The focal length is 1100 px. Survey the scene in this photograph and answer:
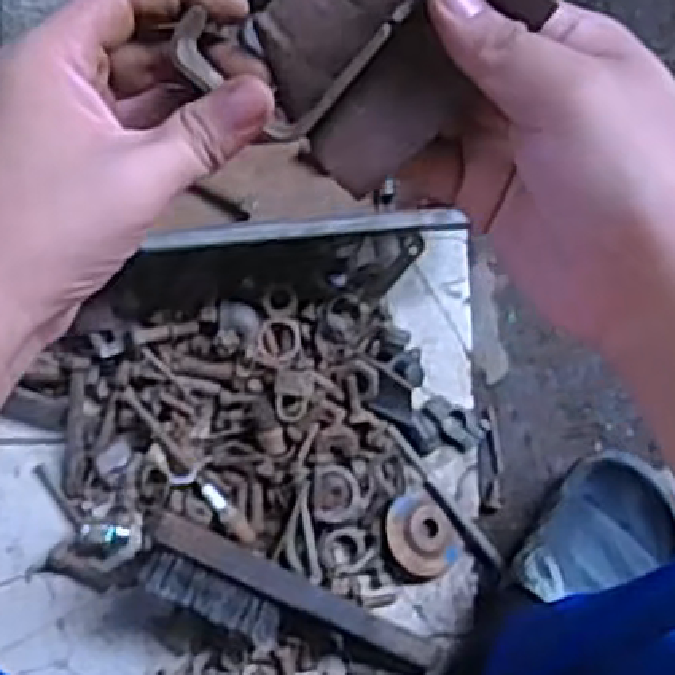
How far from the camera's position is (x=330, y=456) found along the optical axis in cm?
86.6

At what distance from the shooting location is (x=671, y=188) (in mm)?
339

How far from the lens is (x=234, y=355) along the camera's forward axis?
872 mm

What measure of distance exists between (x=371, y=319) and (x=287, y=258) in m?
0.08

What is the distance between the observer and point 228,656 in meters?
0.86

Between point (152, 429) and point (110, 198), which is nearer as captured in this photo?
point (110, 198)

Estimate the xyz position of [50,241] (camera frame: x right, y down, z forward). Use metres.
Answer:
(-0.092, -0.031, 0.348)

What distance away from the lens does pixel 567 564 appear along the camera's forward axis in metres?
0.84

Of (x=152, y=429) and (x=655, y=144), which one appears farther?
(x=152, y=429)

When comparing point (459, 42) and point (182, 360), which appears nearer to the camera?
point (459, 42)

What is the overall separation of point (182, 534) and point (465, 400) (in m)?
0.26

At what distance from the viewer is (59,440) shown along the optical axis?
857mm

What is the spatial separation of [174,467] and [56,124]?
534 millimetres

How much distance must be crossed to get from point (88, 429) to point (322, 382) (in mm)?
185

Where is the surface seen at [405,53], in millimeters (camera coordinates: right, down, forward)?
(24, -103, 393)

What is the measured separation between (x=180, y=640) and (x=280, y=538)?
0.350ft

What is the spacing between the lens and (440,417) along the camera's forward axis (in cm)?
90.9

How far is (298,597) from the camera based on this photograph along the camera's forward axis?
82.6cm

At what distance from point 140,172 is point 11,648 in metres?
0.60

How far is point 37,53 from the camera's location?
357 mm

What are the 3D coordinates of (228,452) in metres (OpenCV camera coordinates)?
(-0.086, 0.089, 0.873)
